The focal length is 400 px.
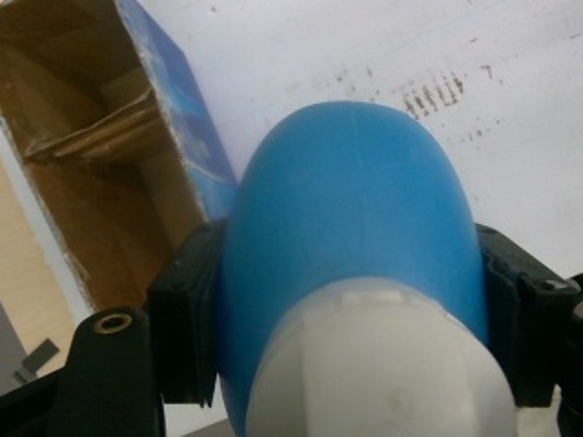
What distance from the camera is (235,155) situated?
1.386ft

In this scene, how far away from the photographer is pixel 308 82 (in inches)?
16.29

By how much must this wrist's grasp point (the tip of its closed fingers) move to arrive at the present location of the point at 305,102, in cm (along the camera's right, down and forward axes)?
(0.2, -12.9, 30.2)

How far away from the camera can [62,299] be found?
0.461 m

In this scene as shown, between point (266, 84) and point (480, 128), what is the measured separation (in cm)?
22.9

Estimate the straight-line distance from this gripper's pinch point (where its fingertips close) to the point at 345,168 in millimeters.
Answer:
35

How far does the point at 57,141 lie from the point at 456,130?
0.363 meters

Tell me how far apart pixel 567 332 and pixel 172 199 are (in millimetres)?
394

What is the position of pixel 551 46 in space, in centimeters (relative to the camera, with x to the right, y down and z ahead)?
(27.1, -18.0, 40.1)

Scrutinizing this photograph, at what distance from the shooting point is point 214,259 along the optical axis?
88mm

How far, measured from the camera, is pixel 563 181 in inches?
16.21

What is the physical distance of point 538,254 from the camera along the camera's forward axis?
0.419 metres

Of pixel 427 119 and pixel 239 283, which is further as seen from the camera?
pixel 427 119

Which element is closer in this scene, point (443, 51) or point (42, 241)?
point (443, 51)

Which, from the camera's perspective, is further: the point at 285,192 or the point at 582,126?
the point at 582,126

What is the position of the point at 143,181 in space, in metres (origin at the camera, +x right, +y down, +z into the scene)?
(-0.155, -0.039, 0.419)

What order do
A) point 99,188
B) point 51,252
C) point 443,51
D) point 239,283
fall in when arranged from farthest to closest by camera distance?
point 51,252
point 443,51
point 99,188
point 239,283

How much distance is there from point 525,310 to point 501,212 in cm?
38.9

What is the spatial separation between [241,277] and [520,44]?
1.476ft

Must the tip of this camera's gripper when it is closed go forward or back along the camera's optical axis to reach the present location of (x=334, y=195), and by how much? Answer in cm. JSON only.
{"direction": "back", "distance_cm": 3.4}

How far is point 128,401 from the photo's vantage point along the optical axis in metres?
0.055

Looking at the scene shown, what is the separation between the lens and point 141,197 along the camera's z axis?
0.399 meters

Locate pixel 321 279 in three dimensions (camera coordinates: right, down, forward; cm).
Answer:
(0.6, 1.1, 7.2)

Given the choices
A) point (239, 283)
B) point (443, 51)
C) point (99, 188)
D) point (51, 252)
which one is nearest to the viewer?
point (239, 283)

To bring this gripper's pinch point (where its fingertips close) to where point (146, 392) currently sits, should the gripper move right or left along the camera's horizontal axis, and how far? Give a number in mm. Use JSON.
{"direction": "left", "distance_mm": 33}

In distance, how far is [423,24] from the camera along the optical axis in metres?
0.404

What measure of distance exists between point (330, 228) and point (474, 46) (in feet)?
1.369
